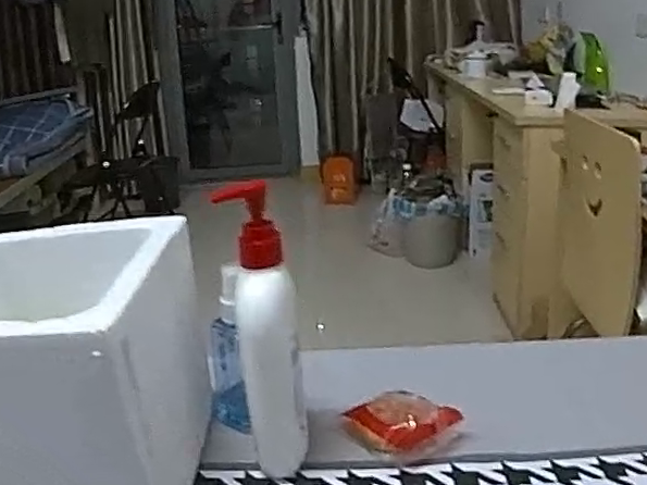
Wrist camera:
Input: Report the depth value at the white foam box at pixel (40, 375). (in centimeters) Use a full sentence.
Output: The camera sees the white foam box at pixel (40, 375) at a depth of 32.0 cm.
Input: Need to know how long the red snack packet at pixel (397, 424) is before moving on. (in centimeters) Use a full sentence.
Output: The span of the red snack packet at pixel (397, 424) along its longest direction is 7.5 cm.
Input: What is the depth value of the red snack packet at pixel (397, 424) in centimeters? Use a full sentence.
Output: From the lens, the red snack packet at pixel (397, 424) is about 46.8 cm away.
